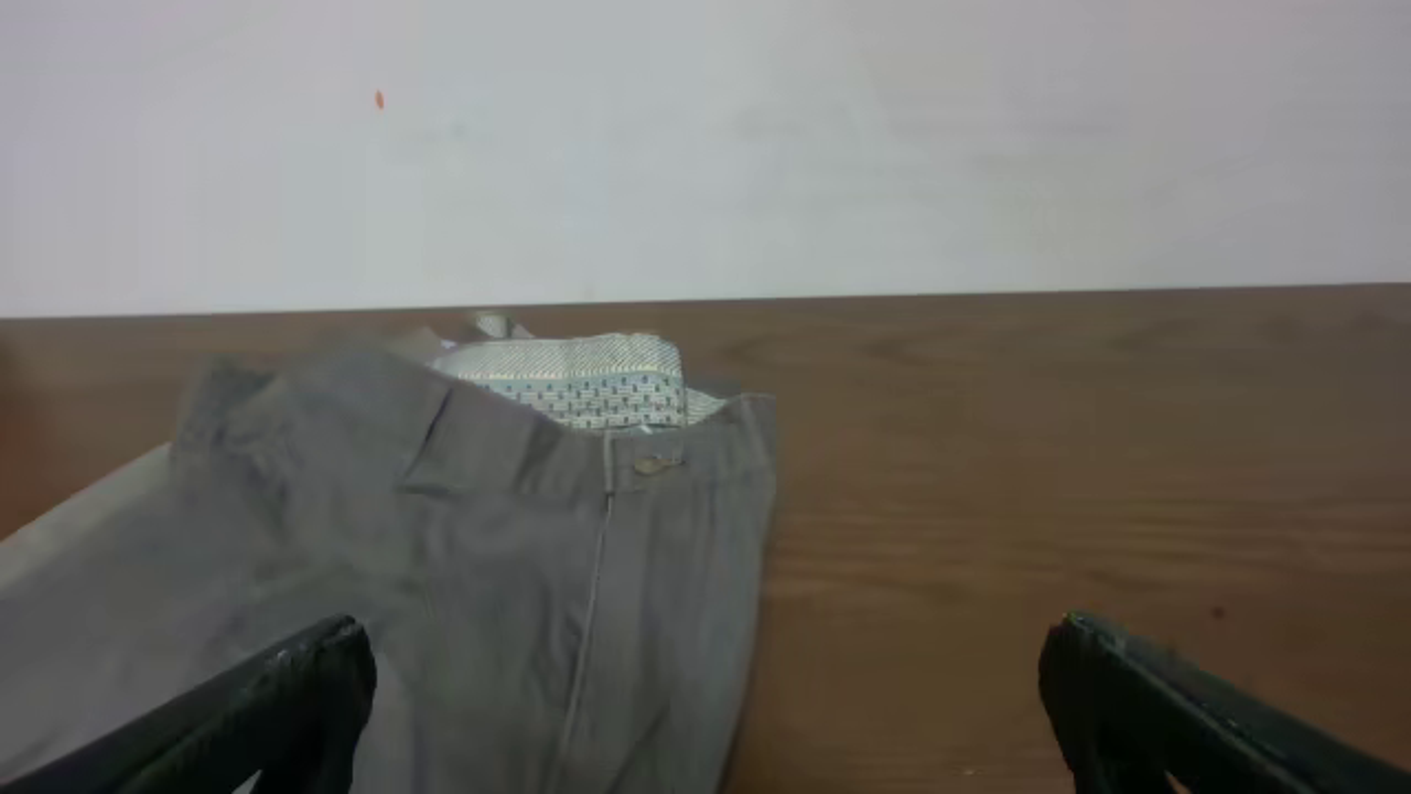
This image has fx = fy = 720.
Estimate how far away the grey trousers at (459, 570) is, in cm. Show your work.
Actual span ≈ 27.3 cm
Edge pixels: (50, 558), (760, 579)
Apparent span = sqrt((760 - 50)^2 + (579 - 558)^2) = 710 px
Distance = focal length * actual span / apparent span = 720 * 27.3 / 710 = 27.7 cm
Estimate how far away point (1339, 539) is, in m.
0.366
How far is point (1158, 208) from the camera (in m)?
0.618
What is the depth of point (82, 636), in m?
0.229
